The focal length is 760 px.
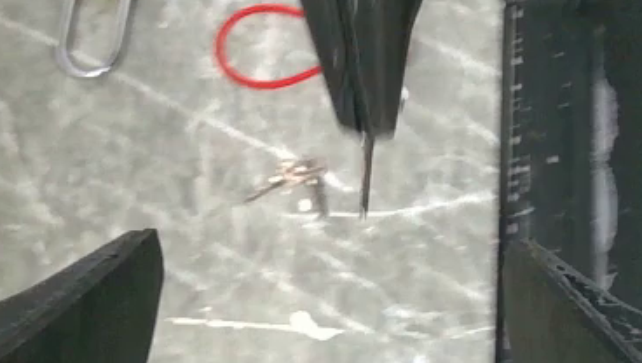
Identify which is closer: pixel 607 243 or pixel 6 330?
pixel 6 330

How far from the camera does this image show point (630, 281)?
50.5 centimetres

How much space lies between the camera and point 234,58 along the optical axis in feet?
1.824

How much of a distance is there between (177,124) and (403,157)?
0.537 feet

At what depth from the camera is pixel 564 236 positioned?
20.48 inches

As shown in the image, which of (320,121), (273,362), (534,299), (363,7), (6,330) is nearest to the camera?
(6,330)

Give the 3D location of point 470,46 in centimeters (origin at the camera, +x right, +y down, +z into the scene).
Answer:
(11.2, -10.1, 55.6)

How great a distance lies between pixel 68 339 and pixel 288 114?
1.463 ft

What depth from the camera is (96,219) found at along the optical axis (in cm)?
52.9

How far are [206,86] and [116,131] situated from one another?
0.235ft

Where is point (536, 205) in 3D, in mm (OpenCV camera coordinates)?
(152, 16, 524)

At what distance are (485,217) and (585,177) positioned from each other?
0.078 metres

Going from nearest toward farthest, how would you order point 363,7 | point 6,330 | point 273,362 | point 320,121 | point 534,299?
point 6,330, point 534,299, point 363,7, point 273,362, point 320,121

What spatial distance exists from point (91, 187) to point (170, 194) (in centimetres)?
5.5

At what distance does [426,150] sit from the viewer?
537 millimetres

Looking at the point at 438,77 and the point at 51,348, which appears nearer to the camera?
the point at 51,348

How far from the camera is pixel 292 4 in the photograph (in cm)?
56.7

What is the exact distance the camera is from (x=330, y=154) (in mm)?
538

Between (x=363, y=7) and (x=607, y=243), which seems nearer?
(x=363, y=7)

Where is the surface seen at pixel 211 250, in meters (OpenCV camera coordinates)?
(-0.074, 0.047, 0.523)

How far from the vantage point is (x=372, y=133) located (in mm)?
183

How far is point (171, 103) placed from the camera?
54.8 cm

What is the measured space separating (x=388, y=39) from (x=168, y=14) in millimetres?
429
